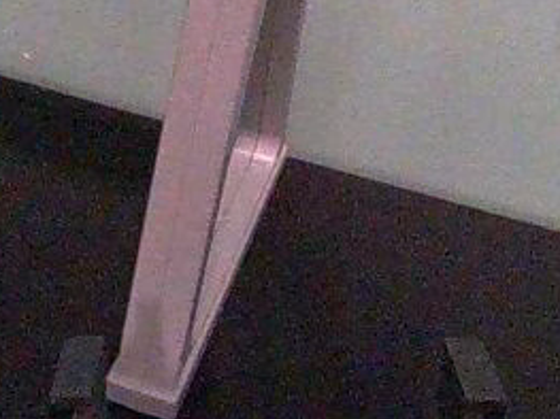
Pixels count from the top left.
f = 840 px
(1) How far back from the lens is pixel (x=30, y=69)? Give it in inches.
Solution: 17.6
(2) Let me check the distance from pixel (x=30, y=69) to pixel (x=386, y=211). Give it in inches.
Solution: 8.1
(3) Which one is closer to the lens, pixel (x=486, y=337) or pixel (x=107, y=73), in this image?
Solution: pixel (x=486, y=337)
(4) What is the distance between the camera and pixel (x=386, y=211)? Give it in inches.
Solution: 16.0
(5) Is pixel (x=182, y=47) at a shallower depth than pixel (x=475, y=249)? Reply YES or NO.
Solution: YES
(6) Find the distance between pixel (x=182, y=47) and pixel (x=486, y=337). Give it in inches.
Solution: 7.3
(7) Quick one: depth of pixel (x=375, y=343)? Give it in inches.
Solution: 13.5
